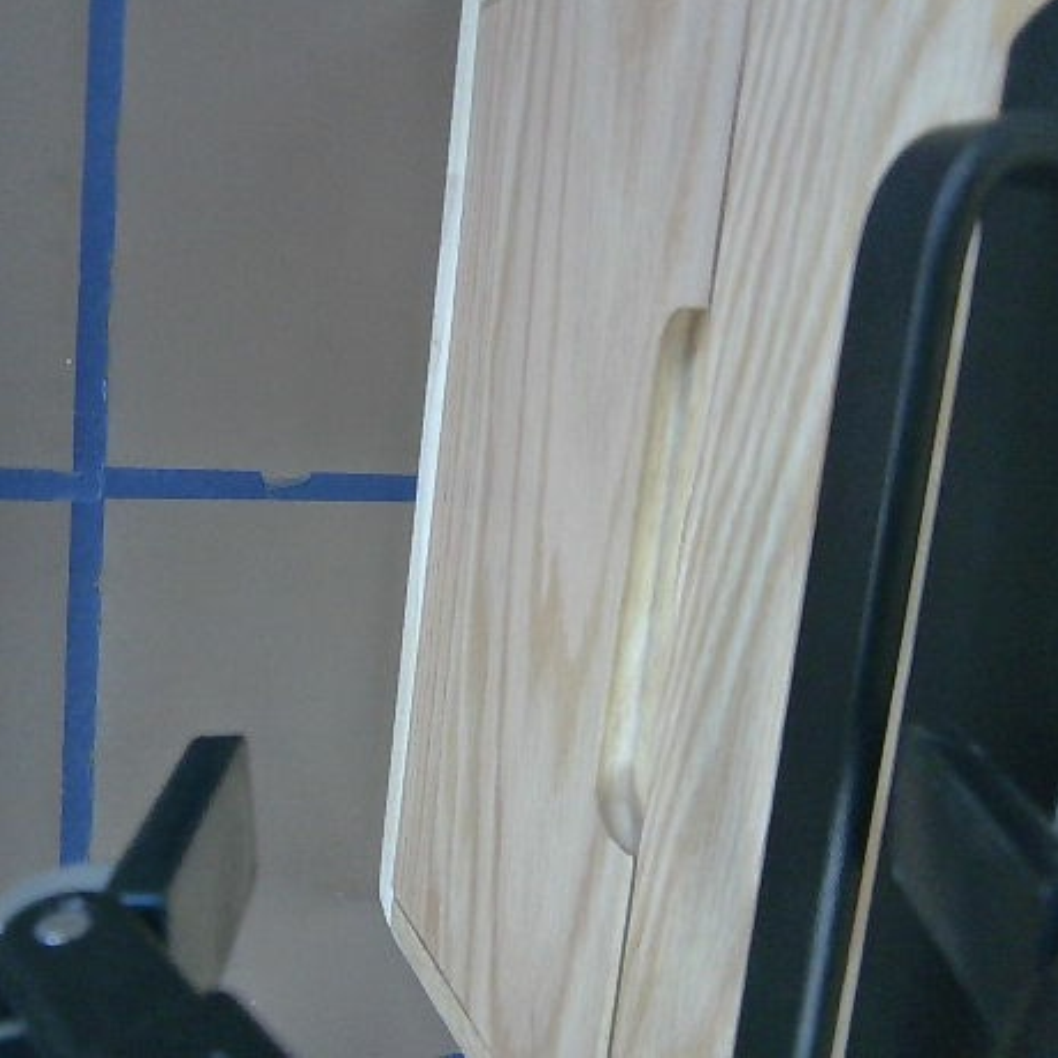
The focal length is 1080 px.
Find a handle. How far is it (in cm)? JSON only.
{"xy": [939, 185], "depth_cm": 12.4}
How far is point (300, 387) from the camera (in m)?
0.360
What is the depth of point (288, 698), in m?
0.380
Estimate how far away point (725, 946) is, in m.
0.212
